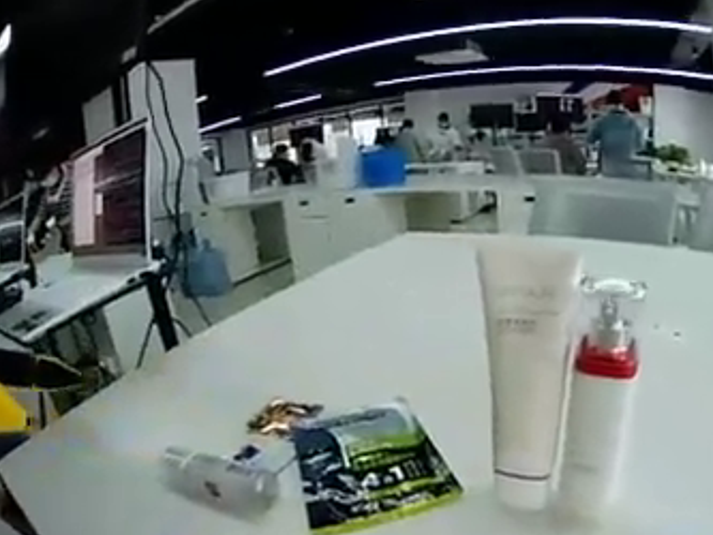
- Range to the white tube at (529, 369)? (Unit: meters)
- 0.242 m
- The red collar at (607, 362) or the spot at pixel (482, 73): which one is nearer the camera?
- the red collar at (607, 362)
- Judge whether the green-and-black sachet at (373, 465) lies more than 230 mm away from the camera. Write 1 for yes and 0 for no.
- 1
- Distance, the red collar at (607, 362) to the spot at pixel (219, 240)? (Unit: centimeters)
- 378.0 cm
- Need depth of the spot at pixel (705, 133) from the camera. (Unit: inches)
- 165.4 in
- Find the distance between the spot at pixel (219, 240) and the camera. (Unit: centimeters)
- 374.8 cm
